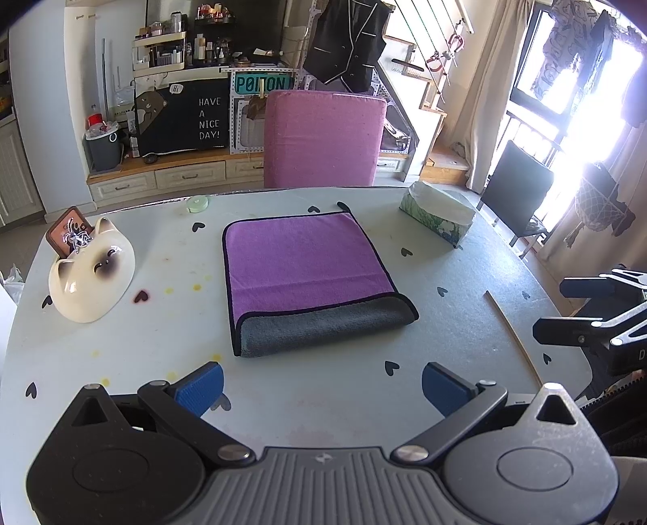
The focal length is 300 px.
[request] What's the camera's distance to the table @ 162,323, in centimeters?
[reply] 42.6 cm
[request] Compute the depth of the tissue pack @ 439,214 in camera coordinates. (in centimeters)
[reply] 64.4 cm
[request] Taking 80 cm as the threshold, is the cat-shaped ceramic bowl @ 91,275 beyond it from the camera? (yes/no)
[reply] No
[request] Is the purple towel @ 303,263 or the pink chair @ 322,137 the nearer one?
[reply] The purple towel
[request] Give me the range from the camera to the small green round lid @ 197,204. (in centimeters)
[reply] 60.6 cm
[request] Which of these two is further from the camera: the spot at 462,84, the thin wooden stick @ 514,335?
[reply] The spot at 462,84
